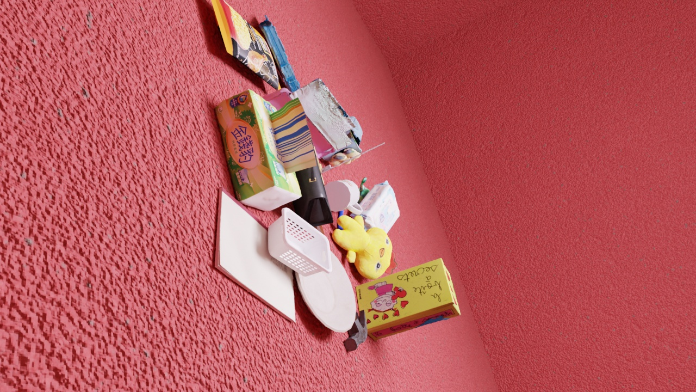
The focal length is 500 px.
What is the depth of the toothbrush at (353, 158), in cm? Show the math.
Opposite edges: (322, 172), (385, 143)
Physical size across the view ≈ 17.7 cm
Size in the image = sqrt((385 - 322)^2 + (172 - 143)^2) = 69 px
Depth = focal length * physical size / size in the image = 500 * 17.7 / 69 = 128.3 cm
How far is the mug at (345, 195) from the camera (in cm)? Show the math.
Opposite edges: (325, 192), (359, 192)
Physical size across the view ≈ 8.5 cm
Size in the image = 359 - 325 = 34 px
Depth = focal length * physical size / size in the image = 500 * 8.5 / 34 = 125.0 cm
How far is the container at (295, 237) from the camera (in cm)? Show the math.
Opposite edges: (269, 225), (331, 271)
Physical size across the view ≈ 13.4 cm
Size in the image = sqrt((331 - 269)^2 + (271 - 225)^2) = 77 px
Depth = focal length * physical size / size in the image = 500 * 13.4 / 77 = 87.0 cm
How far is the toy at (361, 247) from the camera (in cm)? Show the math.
Opposite edges: (338, 217), (387, 268)
Physical size across the view ≈ 17.6 cm
Size in the image = sqrt((387 - 338)^2 + (268 - 217)^2) = 71 px
Depth = focal length * physical size / size in the image = 500 * 17.6 / 71 = 123.9 cm
